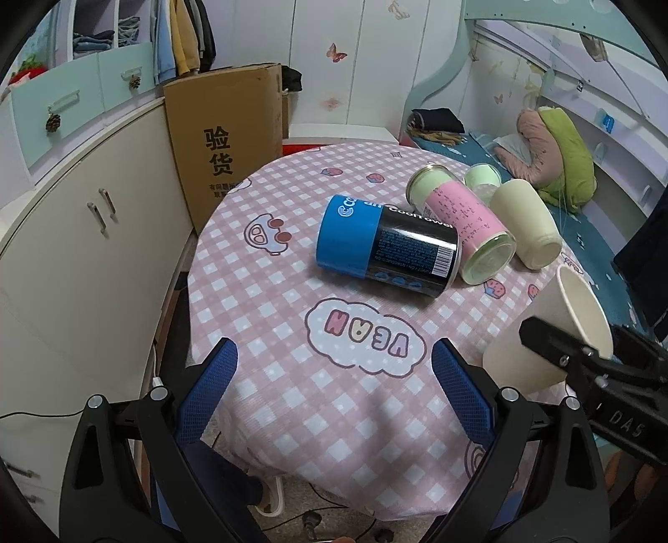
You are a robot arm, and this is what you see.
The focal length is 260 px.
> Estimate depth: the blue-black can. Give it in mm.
186
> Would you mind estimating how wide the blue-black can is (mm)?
59
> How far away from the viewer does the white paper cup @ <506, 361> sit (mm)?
129
